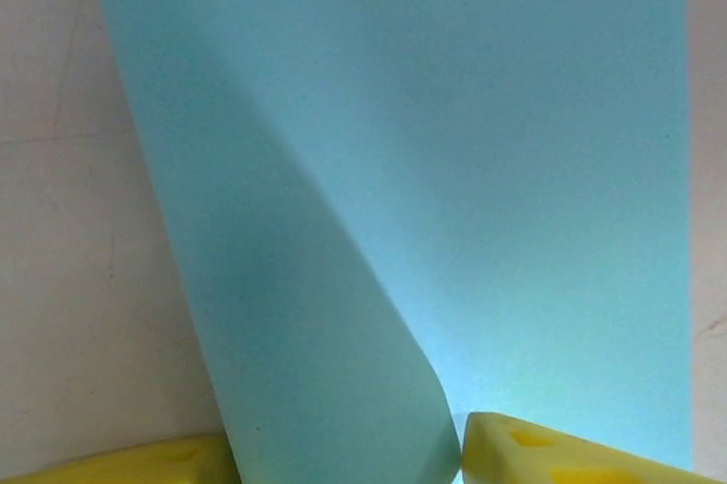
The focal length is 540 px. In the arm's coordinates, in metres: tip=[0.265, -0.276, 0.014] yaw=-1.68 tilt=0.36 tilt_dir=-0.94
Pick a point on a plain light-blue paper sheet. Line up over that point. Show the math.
Plain light-blue paper sheet: at (410, 118)
Going straight down, the gripper lands at: (340, 441)
Error right in the image ≈ 0.011 m
Error up in the image ≈ 0.055 m
Image right, in the arm's axes = (cos(yaw), sin(yaw)) = (cos(-1.68), sin(-1.68)) = (-0.109, -0.994)
Image up, in the arm's axes = (-sin(yaw), cos(yaw)) = (0.994, -0.109)
Move = error right × image right + error up × image up = 0.011 × (-0.109, -0.994) + 0.055 × (0.994, -0.109) = (0.053, -0.017) m
New position = tip + move = (0.265, -0.276) + (0.053, -0.017) = (0.318, -0.293) m
Length of the move = √(0.053² + (-0.017)²) = 0.056 m
Already lined up (within 0.02 m)? 0.056 ≥ 0.02, so no
